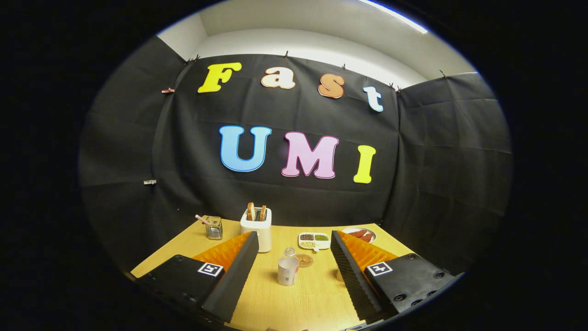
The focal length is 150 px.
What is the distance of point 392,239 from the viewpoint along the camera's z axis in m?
0.620

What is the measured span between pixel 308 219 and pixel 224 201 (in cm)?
53.4

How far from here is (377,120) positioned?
1.012 m

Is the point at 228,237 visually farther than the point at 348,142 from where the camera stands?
No

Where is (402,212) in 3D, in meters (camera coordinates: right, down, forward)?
(0.848, 0.382, 0.968)

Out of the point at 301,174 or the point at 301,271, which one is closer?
the point at 301,271

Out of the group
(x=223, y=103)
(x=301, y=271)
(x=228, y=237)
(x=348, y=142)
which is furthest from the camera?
(x=348, y=142)

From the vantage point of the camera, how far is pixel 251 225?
0.490m

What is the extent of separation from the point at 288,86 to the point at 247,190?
81.6 cm

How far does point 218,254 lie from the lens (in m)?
0.090

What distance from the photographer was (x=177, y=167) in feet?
2.340

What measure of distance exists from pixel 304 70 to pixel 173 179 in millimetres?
1245

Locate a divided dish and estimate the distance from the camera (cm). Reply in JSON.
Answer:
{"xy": [314, 239], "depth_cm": 63.7}

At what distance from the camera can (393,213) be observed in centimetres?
103.3

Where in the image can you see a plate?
[359,235]

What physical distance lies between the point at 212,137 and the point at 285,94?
1.796ft

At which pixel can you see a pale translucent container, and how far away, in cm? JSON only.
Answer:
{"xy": [287, 271], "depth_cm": 30.5}

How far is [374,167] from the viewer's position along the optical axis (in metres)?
1.009

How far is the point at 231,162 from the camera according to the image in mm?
798

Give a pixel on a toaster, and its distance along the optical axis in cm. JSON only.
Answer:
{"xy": [257, 228], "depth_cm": 48.4}

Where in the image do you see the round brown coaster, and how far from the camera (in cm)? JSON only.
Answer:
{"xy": [304, 260], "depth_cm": 47.1}

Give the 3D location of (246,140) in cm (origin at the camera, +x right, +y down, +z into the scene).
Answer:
(-29.2, -20.5, 81.4)
